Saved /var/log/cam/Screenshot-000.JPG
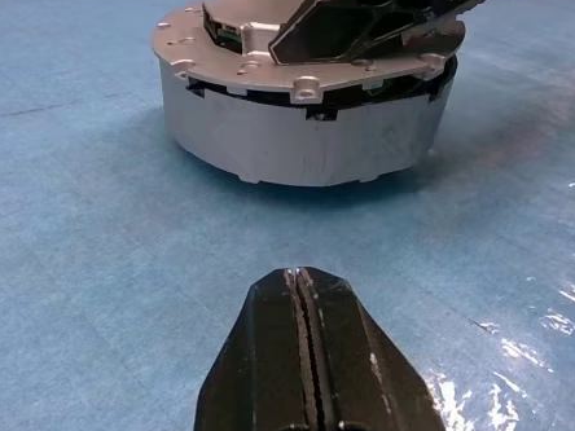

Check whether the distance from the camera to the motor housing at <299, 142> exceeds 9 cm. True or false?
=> true
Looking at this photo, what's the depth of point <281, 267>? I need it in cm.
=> 13.7
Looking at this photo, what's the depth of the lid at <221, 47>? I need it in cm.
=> 14.7
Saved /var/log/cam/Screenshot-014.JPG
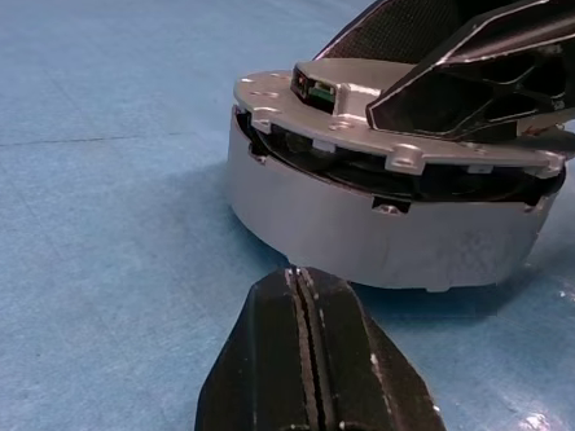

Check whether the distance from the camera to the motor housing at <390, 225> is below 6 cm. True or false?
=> false
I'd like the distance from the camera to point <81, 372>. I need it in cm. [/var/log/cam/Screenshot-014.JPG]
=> 10.6
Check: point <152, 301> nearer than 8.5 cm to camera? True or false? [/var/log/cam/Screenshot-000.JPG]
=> false
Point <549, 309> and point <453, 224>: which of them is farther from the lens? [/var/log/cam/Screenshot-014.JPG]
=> point <549, 309>
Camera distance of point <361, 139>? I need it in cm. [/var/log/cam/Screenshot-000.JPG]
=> 14.3
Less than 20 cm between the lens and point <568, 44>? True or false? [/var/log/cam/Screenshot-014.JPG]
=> true
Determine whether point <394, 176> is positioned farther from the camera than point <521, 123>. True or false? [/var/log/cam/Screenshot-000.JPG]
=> false
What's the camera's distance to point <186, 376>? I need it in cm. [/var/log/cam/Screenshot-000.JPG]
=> 10.7
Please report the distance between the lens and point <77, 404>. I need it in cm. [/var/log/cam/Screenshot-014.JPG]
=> 10.0
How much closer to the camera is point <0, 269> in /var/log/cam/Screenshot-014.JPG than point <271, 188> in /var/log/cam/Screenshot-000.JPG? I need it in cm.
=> 4.2
